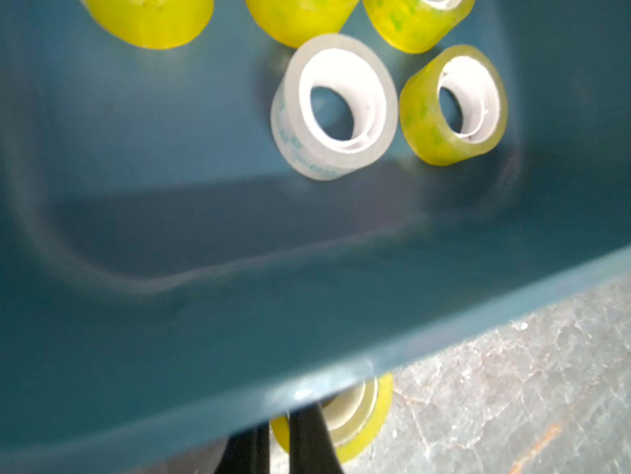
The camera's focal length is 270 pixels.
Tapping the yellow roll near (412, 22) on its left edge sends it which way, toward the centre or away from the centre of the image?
Away from the centre.
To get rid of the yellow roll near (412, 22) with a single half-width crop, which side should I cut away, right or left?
Right.
